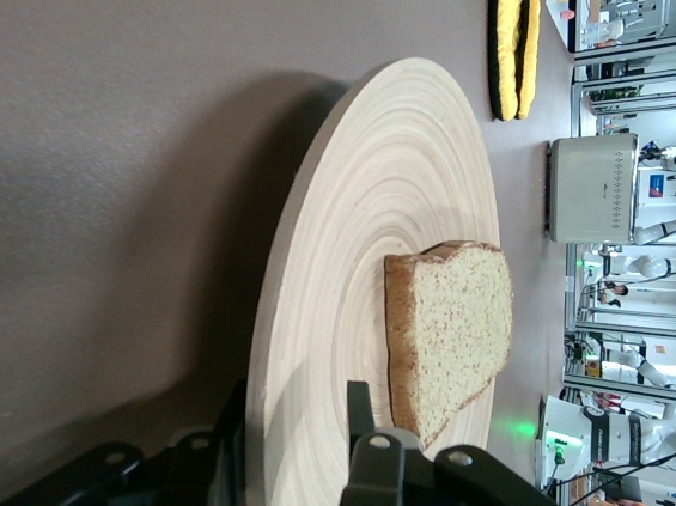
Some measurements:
> How far does the camera sit from the toast (cm)? Just the number. It may not be in the frame, in which case answer 'not visible'.
30.2
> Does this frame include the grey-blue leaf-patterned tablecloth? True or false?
False.
> Compare the depth of the plate at (x=352, y=258) and the spot at (x=48, y=300). Which is farther? It may not be in the frame, in which case answer 'not visible'.
plate at (x=352, y=258)
